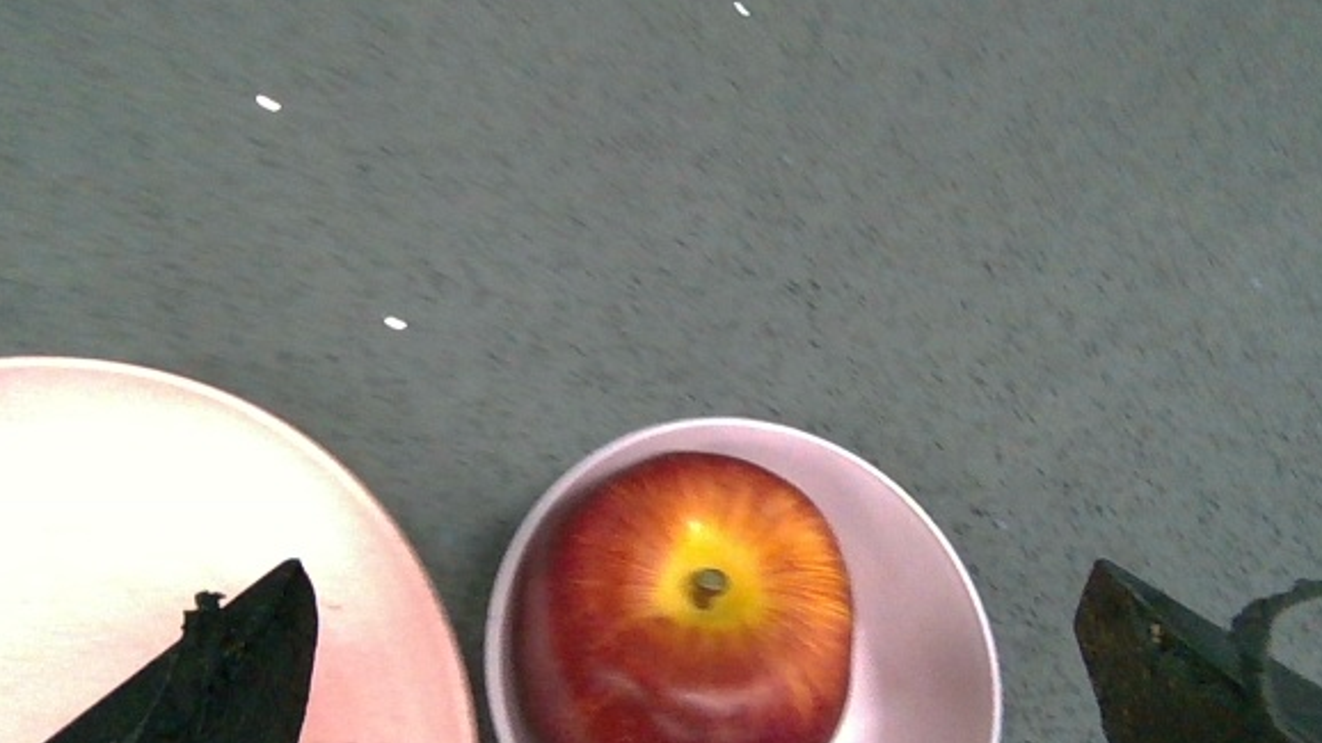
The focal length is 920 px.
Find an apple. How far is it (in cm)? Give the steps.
Position in the image: (685, 634)
Opposite edges: (515, 635), (849, 635)
Size in the image = 849 − 515 = 334 px
Real size ≈ 7.0 cm
Depth = focal length × real size ÷ size in the image = 920 × 7.0 ÷ 334 = 19.3 cm
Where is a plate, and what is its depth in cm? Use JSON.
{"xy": [56, 552], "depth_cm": 23.7}
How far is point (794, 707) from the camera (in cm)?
17.9
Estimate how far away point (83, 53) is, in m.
0.331
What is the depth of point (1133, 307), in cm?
34.7
